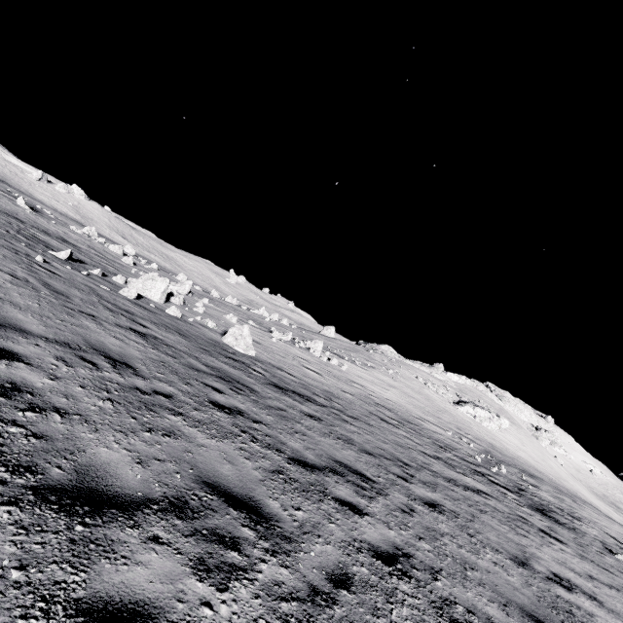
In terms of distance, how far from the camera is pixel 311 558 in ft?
11.8

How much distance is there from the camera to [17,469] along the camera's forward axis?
2.70 meters

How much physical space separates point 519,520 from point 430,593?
9914 mm

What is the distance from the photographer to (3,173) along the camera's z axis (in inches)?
2275

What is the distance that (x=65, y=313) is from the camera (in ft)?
23.7

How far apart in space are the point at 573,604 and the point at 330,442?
5965mm

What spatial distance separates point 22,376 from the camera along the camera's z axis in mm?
4043

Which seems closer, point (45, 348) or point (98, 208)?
point (45, 348)

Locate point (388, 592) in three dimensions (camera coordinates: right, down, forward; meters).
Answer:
(0.93, 3.38, 3.75)

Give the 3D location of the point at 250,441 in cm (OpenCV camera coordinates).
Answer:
(-114, 244, 584)

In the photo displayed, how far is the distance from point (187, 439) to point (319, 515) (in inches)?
89.5

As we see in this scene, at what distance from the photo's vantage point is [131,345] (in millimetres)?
7602

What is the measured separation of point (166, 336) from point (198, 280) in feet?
243

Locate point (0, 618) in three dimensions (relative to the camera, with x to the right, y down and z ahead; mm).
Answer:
(-1743, 1722, 1746)

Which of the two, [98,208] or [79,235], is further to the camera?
[98,208]

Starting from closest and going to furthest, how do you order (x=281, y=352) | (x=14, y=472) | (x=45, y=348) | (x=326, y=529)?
(x=14, y=472) < (x=326, y=529) < (x=45, y=348) < (x=281, y=352)

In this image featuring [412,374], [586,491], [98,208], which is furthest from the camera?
[98,208]

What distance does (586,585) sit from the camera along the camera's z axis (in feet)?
26.9

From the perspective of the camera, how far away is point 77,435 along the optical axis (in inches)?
138

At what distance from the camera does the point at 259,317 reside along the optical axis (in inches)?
1553

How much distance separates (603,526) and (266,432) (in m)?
26.8

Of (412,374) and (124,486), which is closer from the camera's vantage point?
(124,486)

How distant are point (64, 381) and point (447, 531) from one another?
7.81 metres
